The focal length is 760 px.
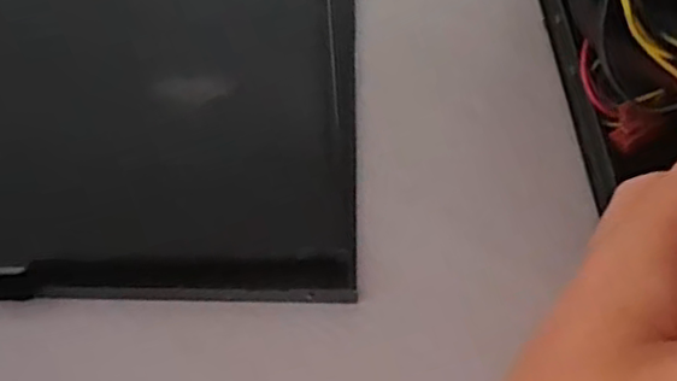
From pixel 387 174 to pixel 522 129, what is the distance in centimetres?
7.5

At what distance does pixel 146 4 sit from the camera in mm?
460

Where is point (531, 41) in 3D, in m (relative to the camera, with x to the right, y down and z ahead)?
(0.107, -0.082, 0.443)

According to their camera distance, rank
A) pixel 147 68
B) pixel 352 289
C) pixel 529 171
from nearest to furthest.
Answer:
1. pixel 352 289
2. pixel 529 171
3. pixel 147 68

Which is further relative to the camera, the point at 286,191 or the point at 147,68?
the point at 147,68

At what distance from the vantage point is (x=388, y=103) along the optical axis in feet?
1.40

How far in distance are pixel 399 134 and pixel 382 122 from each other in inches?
0.48

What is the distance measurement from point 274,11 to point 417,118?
11.3cm

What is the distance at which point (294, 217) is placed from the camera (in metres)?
0.37

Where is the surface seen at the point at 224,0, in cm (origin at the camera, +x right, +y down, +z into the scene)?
(-6.9, -11.3, 46.4)

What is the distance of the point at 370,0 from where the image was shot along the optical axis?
47.9 centimetres

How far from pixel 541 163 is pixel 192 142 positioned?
179 mm

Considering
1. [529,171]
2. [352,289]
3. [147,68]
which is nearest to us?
[352,289]

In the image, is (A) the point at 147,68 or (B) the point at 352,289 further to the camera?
(A) the point at 147,68

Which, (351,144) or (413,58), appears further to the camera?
(413,58)

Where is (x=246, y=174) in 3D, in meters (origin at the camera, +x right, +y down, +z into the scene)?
(-0.048, -0.008, 0.388)

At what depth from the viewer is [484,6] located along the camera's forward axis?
0.47 meters

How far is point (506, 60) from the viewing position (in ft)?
1.44

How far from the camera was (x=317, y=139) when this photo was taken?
1.326 ft

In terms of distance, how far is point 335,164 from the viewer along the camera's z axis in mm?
396

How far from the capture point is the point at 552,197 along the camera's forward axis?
37.7cm

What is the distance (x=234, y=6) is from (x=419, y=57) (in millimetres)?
115

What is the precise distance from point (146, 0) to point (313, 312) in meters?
0.23
